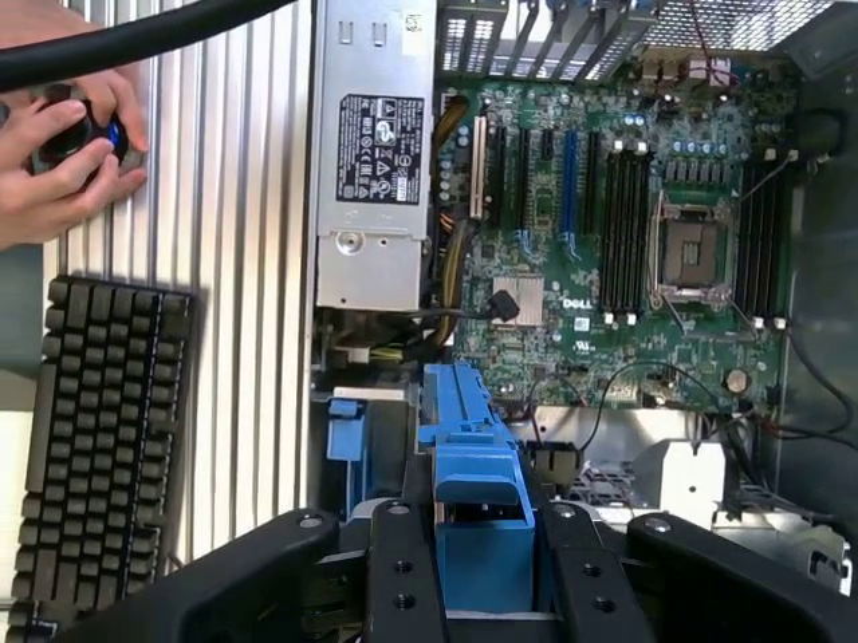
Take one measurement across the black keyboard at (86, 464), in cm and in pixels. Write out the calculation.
Physical size ≈ 12.4 cm
Edge pixels: (29, 457), (174, 475)
Size in pixels = √((174 − 29)² + (475 − 457)²) = 146 px
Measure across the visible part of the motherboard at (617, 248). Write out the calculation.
Physical size ≈ 29.0 cm
Edge pixels: (617, 82), (617, 406)
Size in pixels = 406 − 82 = 324 px
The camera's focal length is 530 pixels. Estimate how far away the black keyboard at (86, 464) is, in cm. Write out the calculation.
Distance = focal length × physical size ÷ size in pixels = 530 × 12.4 ÷ 146 = 45.0 cm
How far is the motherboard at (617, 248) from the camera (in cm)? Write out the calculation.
Distance = focal length × physical size ÷ size in pixels = 530 × 29.0 ÷ 324 = 47.4 cm
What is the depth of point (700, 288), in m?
0.473
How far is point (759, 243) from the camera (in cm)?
47.2
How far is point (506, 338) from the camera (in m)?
0.475
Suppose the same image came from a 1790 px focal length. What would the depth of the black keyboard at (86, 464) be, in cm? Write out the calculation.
Distance = focal length × physical size ÷ size in pixels = 1790 × 12.4 ÷ 146 = 152.0 cm
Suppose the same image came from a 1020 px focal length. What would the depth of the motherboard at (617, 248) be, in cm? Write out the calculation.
Distance = focal length × physical size ÷ size in pixels = 1020 × 29.0 ÷ 324 = 91.3 cm
